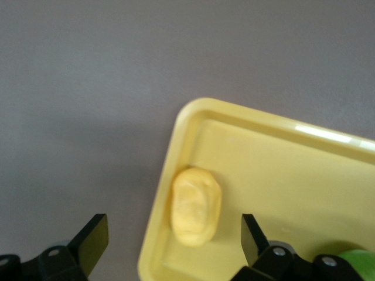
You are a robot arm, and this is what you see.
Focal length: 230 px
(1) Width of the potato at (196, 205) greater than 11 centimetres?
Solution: no
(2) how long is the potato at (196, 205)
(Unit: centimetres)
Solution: 9.8 centimetres
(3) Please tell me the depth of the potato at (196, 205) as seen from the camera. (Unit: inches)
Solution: 11.0 inches
